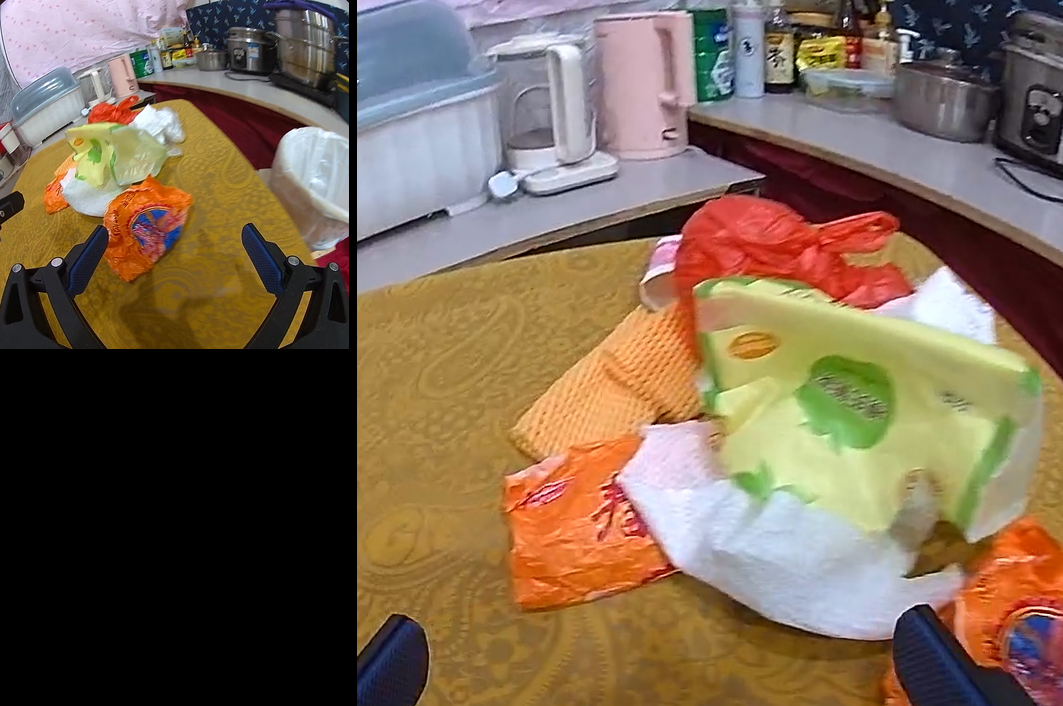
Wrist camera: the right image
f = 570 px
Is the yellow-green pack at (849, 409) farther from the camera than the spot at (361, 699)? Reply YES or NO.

YES

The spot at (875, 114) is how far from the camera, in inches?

Approximately 38.2in.

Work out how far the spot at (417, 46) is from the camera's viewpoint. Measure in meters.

Looks like 0.605m.

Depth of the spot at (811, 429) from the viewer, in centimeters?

The depth is 24.8cm.

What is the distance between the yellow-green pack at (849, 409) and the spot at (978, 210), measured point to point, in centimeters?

Just about 46.8cm.

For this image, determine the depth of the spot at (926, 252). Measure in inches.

I'd estimate 21.9in.

